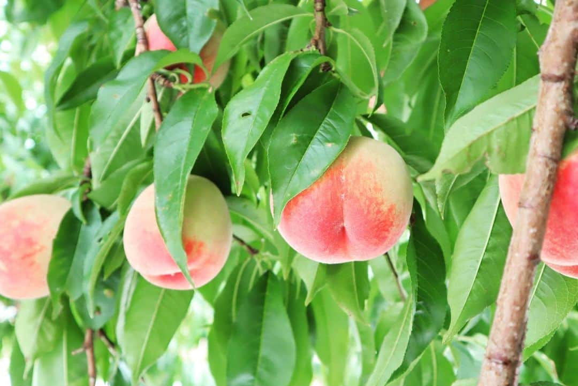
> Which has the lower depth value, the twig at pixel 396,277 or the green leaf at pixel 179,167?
The green leaf.
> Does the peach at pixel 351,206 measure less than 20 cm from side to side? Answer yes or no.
Yes.
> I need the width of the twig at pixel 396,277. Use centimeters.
About 0.3 cm.
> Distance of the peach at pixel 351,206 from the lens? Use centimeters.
About 53.8 cm.
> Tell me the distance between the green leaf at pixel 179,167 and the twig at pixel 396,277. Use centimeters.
About 20.3 cm.
